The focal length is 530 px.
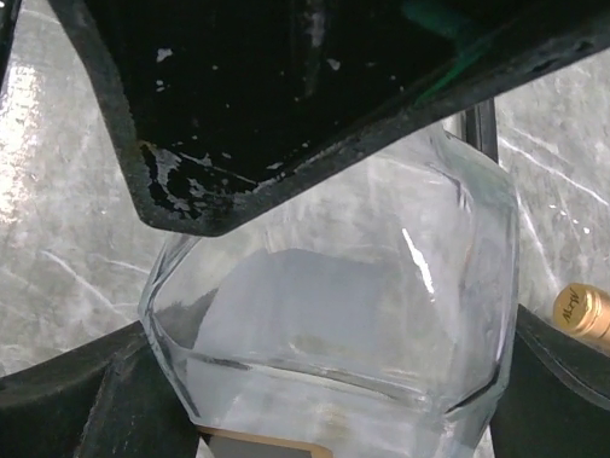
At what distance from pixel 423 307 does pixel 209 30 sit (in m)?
0.065

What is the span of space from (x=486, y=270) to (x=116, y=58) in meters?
0.075

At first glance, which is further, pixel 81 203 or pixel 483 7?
pixel 81 203

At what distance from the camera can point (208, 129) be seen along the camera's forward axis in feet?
0.196

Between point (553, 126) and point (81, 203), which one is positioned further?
point (553, 126)

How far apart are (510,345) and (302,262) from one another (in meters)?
0.042

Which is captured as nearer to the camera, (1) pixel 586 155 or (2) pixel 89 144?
(2) pixel 89 144

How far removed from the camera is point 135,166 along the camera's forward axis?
67 mm

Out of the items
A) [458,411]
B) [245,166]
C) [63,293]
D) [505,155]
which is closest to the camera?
[245,166]

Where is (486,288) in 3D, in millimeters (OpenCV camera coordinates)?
(35, 12, 98)

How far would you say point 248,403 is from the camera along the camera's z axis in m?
0.101

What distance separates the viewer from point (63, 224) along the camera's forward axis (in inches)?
9.69

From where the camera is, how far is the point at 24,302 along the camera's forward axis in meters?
0.240

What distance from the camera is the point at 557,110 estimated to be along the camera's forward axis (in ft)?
1.025

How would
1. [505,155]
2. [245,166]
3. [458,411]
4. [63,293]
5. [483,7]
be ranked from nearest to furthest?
1. [483,7]
2. [245,166]
3. [458,411]
4. [63,293]
5. [505,155]

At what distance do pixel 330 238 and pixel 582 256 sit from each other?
268 mm

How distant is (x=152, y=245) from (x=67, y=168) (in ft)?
0.165

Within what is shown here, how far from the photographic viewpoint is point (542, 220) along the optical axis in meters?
0.304

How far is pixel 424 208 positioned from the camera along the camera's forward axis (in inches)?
3.92

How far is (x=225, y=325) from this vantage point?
103mm

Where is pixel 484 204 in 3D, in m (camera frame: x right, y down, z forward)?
(0.036, -0.005, 0.102)

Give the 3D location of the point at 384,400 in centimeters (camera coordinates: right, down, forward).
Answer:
(1.5, 3.1, 9.4)

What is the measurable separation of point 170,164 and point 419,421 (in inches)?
2.52
